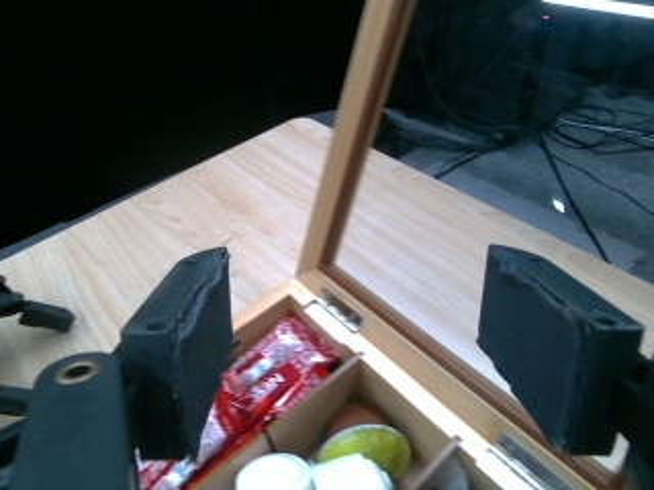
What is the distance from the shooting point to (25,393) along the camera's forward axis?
12.11 inches

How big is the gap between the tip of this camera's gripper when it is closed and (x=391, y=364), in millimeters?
159

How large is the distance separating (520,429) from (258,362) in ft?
0.512

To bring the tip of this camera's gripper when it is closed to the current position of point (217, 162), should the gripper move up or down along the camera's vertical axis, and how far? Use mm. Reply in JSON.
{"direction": "up", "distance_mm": 114}

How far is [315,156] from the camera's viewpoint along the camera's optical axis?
56.3cm

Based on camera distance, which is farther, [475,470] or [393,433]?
[393,433]

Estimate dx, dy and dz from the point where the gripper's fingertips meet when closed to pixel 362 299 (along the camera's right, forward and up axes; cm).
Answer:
(1.5, 16.3, -2.7)

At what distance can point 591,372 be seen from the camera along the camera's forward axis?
0.071m

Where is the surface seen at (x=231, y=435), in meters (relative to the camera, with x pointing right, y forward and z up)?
(-0.050, 0.232, -0.101)

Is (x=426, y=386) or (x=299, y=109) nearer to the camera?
(x=426, y=386)

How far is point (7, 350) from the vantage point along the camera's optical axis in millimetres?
380

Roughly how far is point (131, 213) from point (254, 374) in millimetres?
313

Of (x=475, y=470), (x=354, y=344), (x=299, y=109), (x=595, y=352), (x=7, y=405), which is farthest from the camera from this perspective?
(x=299, y=109)

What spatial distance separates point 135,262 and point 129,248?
0.085 feet

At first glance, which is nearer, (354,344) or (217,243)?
(354,344)

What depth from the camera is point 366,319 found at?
0.270 m

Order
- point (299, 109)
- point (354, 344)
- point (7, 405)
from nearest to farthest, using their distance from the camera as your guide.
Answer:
1. point (354, 344)
2. point (7, 405)
3. point (299, 109)

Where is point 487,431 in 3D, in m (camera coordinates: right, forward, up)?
(0.079, 0.220, -0.092)

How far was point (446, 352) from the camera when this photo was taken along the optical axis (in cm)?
24.5

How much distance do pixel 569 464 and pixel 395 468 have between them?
9.0cm

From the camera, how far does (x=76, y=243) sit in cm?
47.7

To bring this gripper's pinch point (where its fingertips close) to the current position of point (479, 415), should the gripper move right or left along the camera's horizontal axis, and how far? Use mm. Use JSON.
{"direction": "right", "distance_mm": 69}

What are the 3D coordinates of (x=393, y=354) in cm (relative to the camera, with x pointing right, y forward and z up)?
(3.8, 25.6, -6.3)

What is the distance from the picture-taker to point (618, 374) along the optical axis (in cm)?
7.1

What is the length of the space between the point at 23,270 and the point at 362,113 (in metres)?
0.405

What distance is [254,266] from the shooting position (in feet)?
1.405

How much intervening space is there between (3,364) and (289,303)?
0.870 ft
